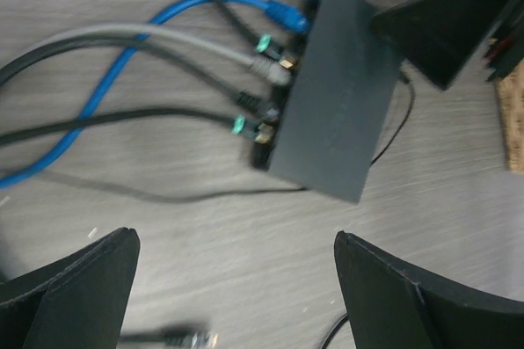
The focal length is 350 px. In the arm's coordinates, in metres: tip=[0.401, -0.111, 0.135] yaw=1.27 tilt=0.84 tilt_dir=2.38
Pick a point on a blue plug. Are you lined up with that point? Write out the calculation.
Blue plug: pixel (280, 12)
Going straight down, the gripper lands at: (164, 198)
Gap right in the picture ≈ 0.084 m
Gap up in the picture ≈ 0.136 m
Picture right, in the arm's axes = (cos(yaw), sin(yaw)) = (cos(1.27), sin(1.27)) = (0.296, 0.955)
Picture up, in the arm's axes = (-sin(yaw), cos(yaw)) = (-0.955, 0.296)
Move = gap right × picture right + gap up × picture up = 0.084 × (0.296, 0.955) + 0.136 × (-0.955, 0.296) = (-0.105, 0.120) m
Goal = tip + move = (0.401, -0.111) + (-0.105, 0.120) = (0.296, 0.009) m
Distance to move = √((-0.105)² + 0.120²) = 0.159 m
Lined up (within 0.02 m)? 0.159 ≥ 0.02, so no
